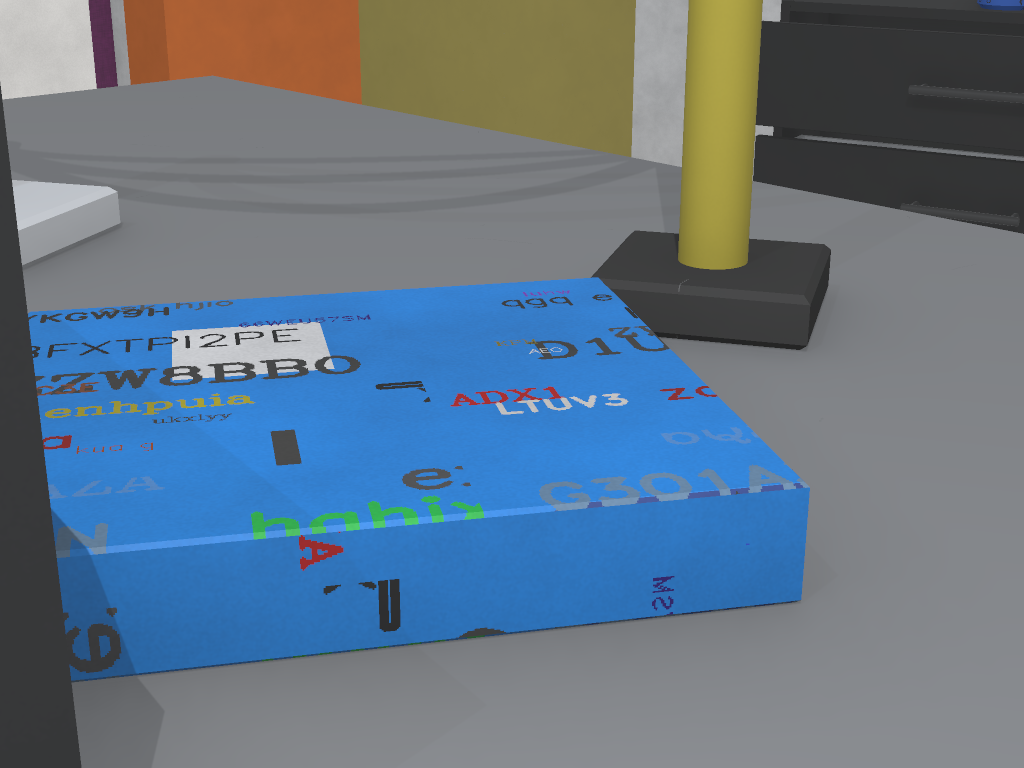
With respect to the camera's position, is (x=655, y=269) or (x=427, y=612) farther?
(x=655, y=269)

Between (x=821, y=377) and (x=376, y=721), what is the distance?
0.181 meters

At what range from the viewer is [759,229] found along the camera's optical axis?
503 mm

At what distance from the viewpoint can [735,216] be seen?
0.395m

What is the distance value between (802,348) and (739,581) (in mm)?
144

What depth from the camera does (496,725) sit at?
0.217 m

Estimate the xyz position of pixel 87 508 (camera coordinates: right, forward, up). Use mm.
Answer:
(-68, 235, -20)

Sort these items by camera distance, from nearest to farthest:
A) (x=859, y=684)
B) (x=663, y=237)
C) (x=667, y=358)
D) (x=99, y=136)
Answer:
(x=859, y=684) < (x=667, y=358) < (x=663, y=237) < (x=99, y=136)

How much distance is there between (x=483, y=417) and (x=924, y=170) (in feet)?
5.437

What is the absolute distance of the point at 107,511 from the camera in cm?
23.4

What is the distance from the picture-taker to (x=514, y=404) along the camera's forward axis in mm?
279

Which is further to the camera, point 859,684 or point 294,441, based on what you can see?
point 294,441

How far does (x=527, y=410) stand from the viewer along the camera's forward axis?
0.906 feet

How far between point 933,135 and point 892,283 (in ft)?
4.712

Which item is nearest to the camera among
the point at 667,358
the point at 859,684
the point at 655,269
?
the point at 859,684

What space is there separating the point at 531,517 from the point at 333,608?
3.5 centimetres

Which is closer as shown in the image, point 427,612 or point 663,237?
point 427,612

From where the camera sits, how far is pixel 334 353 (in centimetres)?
30.7

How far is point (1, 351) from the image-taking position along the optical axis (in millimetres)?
142

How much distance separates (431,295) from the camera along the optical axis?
1.141ft

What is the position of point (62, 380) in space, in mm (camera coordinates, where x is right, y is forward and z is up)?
(-90, 292, 1)

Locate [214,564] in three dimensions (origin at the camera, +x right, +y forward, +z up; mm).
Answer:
(-46, 226, -28)
